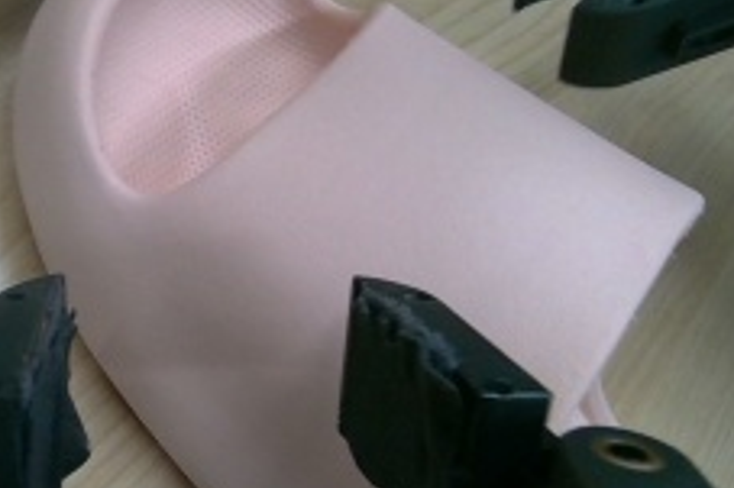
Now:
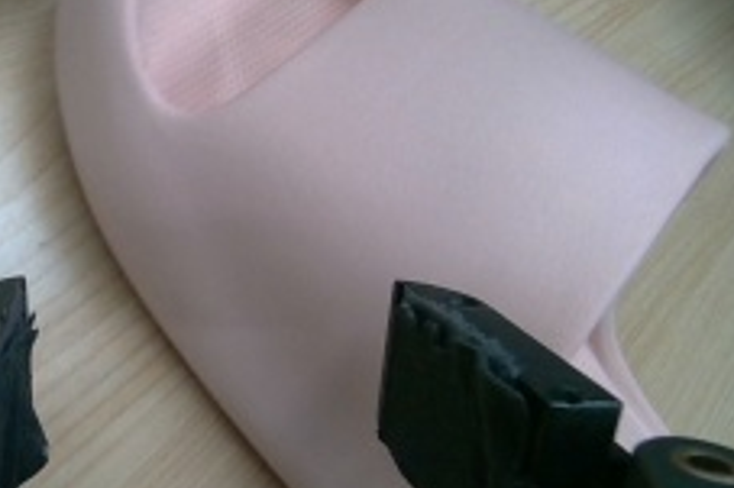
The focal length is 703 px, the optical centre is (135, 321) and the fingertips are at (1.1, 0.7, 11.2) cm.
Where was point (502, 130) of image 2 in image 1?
[469, 209]
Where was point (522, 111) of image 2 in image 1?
[488, 188]
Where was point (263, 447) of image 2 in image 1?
out of view
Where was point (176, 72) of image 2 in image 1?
[136, 148]
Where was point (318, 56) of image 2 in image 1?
[284, 129]
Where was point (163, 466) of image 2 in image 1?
out of view
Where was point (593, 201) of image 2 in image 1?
[563, 285]
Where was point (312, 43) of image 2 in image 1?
[278, 113]
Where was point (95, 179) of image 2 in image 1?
[56, 259]
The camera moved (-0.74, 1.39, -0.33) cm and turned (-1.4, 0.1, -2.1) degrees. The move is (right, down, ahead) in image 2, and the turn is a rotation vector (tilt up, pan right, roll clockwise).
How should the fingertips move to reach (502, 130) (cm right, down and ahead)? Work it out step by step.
Match in image 1: (469, 209)
Lens distortion: small
Corrected for the turn = (469, 209) rotated by (1.4, -0.1, 2.1) degrees = (473, 204)
Disparity in y = 204 − 130 = 74 px
Pixels from centre = 204 − 321 = -117 px
Depth = (focal length × move down − pixels from centre × move ahead) / disparity = (703 × 1.39 − (-117) × (-0.33)) / 74 = (977.17 − 38.61) / 74 = 938.56 / 74 = 12.7 cm
Right of the camera = (x − centre x) × depth / focal length = (502 − 135) × 12.7 / 703 = 6.6 cm
Down from the camera = (y − centre y) × depth / focal length = (130 − 321) × 12.7 / 703 = -3.5 cm
Offset = (right, down, depth) − fingertips = (6.6, -3.5, 12.7) − (1.1, 0.7, 11.2) = (5.5, -4.2, 1.5) cm
Between the fingers? no
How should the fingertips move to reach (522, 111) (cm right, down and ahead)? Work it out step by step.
Match in image 1: (488, 188)
Lens distortion: small
Corrected for the turn = (488, 188) rotated by (1.4, -0.1, 2.1) degrees = (493, 183)
Disparity in y = 183 − 111 = 72 px
Pixels from centre = 183 − 321 = -138 px
Depth = (focal length × move down − pixels from centre × move ahead) / disparity = (703 × 1.39 − (-138) × (-0.33)) / 72 = (977.17 − 45.54) / 72 = 931.63 / 72 = 12.9 cm
Right of the camera = (x − centre x) × depth / focal length = (522 − 135) × 12.9 / 703 = 7.1 cm
Down from the camera = (y − centre y) × depth / focal length = (111 − 321) × 12.9 / 703 = -3.9 cm
Offset = (right, down, depth) − fingertips = (7.1, -3.9, 12.9) − (1.1, 0.7, 11.2) = (6.0, -4.6, 1.7) cm
Between the fingers? no
